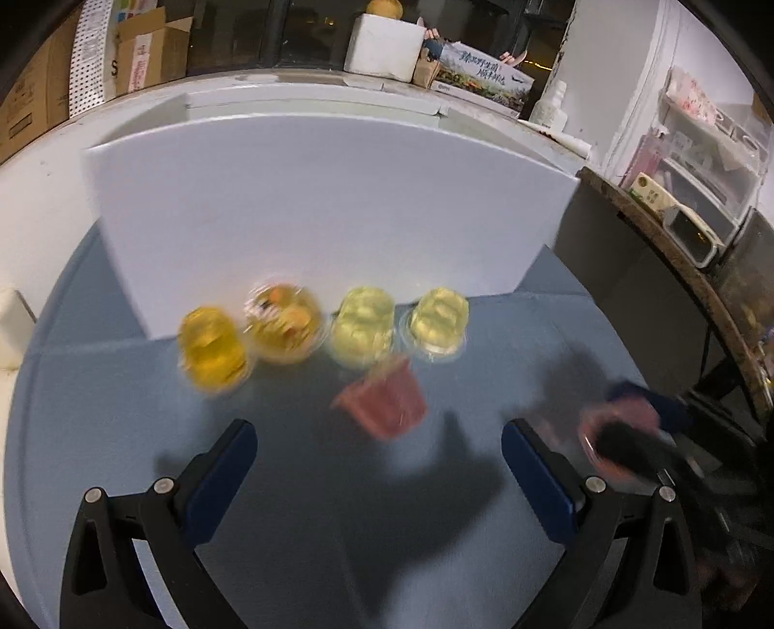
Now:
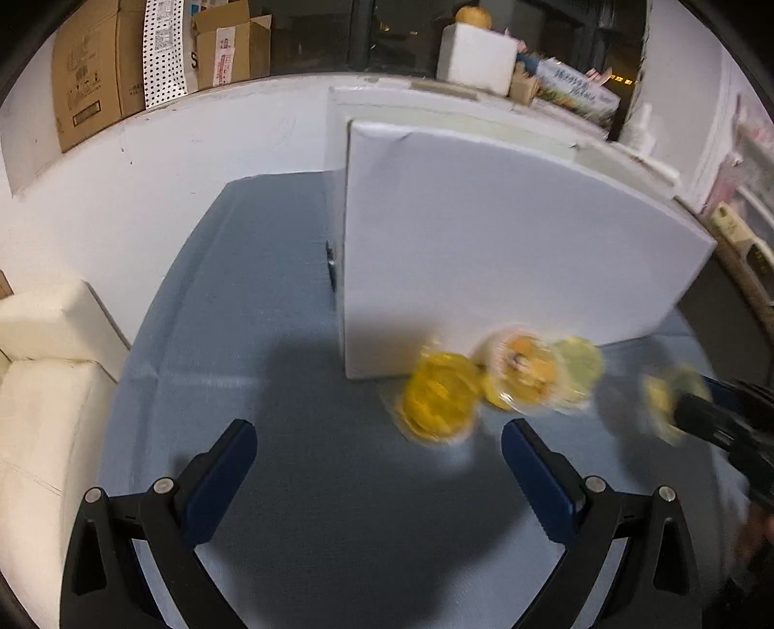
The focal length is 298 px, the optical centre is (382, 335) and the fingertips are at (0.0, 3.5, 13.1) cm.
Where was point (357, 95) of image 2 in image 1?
[210, 96]
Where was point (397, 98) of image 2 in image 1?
[248, 94]
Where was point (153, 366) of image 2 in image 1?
[39, 343]
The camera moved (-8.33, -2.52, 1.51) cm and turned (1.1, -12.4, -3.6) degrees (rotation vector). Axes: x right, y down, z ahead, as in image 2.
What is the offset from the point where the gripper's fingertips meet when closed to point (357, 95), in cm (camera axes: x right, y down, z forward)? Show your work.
Same point in image 1: (210, 96)
Lens distortion: too large to triangulate
Depth by eye ≈ 19.2 cm
Right of the camera ≈ -2.1 cm
Down from the camera ≈ -20.4 cm
Offset = (right, down, depth) - fingertips = (-2.1, -20.4, 19.2) - (0.0, 3.5, 13.1) = (-2.1, -23.9, 6.1) cm
Between the fingers? no
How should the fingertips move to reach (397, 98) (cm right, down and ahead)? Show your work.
Same point in image 1: (248, 94)
Lens distortion: too large to triangulate
Depth by eye ≈ 19.9 cm
Right of the camera ≈ 1.3 cm
Down from the camera ≈ -20.6 cm
Offset = (right, down, depth) - fingertips = (1.3, -20.6, 19.9) - (0.0, 3.5, 13.1) = (1.3, -24.1, 6.8) cm
Between the fingers? no
